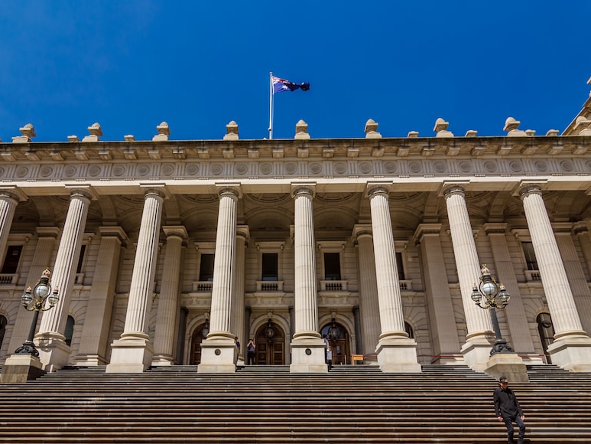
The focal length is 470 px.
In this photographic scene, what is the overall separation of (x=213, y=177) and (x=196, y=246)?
6.83 meters

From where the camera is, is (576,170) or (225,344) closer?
(225,344)

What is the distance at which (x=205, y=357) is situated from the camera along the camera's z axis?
16.5 meters

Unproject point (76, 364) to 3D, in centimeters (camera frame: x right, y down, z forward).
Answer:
(-1027, 664, 2133)

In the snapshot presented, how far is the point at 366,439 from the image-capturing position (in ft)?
30.5

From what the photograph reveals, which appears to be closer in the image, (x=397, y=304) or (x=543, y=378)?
(x=543, y=378)

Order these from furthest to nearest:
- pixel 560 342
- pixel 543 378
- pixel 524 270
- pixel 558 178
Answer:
pixel 524 270
pixel 558 178
pixel 560 342
pixel 543 378

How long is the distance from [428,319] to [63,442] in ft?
63.1

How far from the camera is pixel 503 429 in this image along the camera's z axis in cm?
990

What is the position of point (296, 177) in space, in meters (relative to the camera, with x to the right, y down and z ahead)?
(0.01, -1.94, 20.50)

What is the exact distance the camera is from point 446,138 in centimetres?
2069

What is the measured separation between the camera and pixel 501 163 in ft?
69.4

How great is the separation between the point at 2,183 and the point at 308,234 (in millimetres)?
13546

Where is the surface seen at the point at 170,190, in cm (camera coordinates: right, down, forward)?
(-548, -139, 2032)

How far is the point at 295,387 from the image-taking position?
12.9m

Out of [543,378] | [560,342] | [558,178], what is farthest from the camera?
[558,178]

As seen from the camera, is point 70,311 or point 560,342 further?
point 70,311

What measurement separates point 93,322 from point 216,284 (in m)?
8.74

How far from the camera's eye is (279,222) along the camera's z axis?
2652 centimetres

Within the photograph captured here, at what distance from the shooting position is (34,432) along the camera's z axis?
940 centimetres

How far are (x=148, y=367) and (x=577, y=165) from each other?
19.6m

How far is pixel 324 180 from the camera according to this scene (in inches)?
803

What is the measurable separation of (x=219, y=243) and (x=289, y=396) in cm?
870
